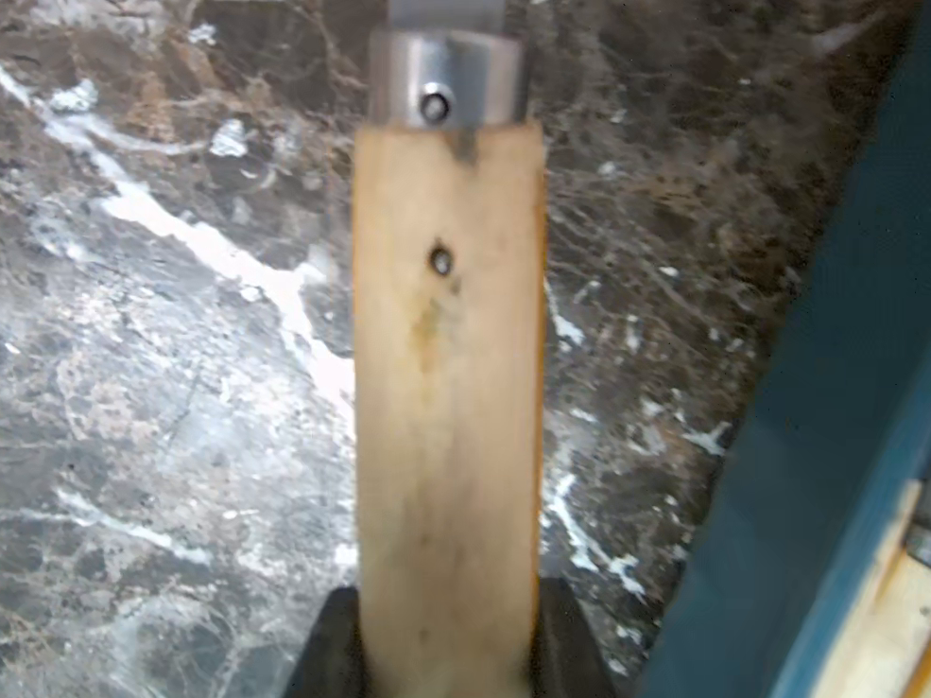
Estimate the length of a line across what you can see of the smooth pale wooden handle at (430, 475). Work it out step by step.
Physical size ≈ 2.0 cm
Endpoints: (357, 475), (539, 475)
Size in the image = 539 − 357 = 182 px
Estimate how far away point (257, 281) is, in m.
0.177
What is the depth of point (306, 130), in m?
0.171
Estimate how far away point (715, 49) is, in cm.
17.8
